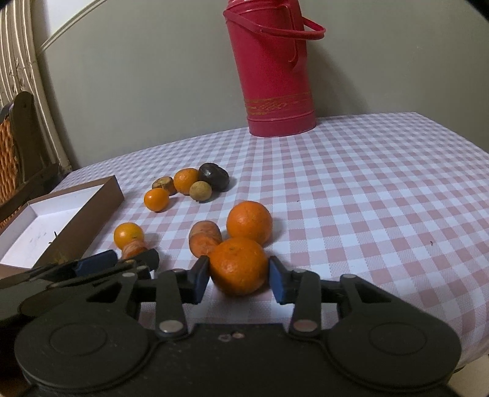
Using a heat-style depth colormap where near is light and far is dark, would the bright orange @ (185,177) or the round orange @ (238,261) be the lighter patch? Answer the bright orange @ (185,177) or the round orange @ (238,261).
The round orange
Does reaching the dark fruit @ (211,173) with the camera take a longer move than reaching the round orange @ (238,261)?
Yes
